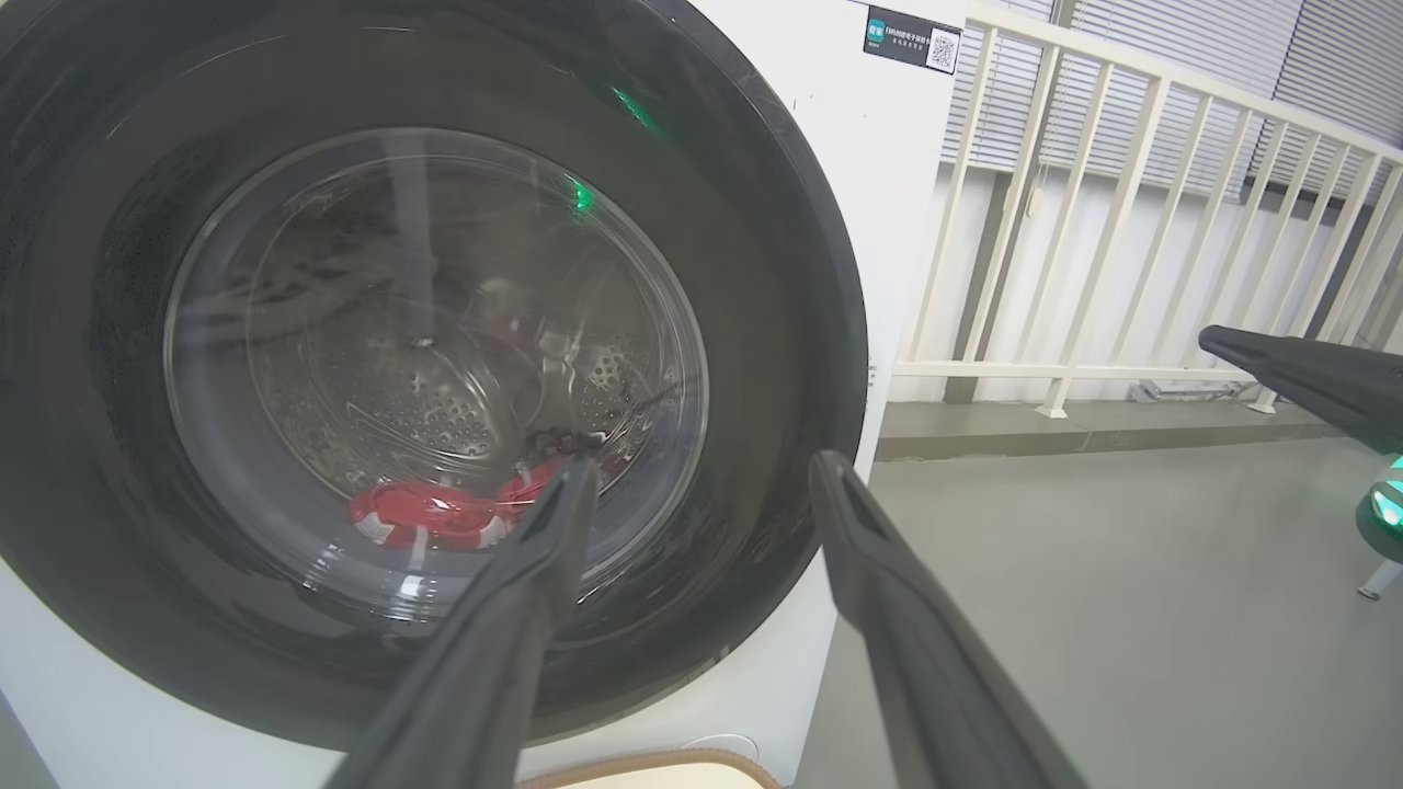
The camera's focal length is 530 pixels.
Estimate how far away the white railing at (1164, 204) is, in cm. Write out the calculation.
True span ≈ 85.6 cm
Opposite edges: (1119, 378), (1199, 74)
Apparent span = √((1199 − 1119)² + (378 − 74)²) = 314 px
Distance = focal length × true span / apparent span = 530 × 85.6 / 314 = 144.5 cm
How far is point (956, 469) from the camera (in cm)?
133.7
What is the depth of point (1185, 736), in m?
0.640
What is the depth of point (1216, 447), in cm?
162.7
